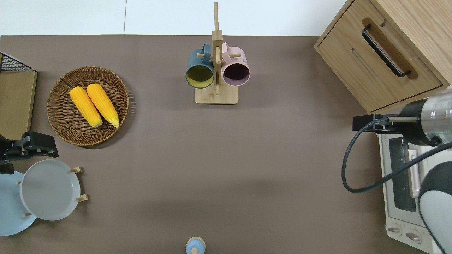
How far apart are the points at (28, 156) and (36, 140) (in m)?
0.041
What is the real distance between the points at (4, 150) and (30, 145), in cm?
3.5
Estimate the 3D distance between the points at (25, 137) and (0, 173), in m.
0.129
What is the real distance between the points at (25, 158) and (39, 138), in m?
0.049
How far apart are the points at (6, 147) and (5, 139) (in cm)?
1.4
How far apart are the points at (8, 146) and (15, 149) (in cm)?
1.1
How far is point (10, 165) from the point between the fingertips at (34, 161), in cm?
4.4
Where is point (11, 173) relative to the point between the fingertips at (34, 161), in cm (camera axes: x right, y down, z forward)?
-3.6, 2.3, -1.3
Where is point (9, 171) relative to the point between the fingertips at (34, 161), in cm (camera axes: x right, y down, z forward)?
-3.6, 1.9, -1.7
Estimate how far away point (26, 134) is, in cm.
42.9
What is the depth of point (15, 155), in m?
0.438
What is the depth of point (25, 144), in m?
0.432
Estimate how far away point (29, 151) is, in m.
0.457
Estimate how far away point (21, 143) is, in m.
0.427
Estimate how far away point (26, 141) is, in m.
0.427
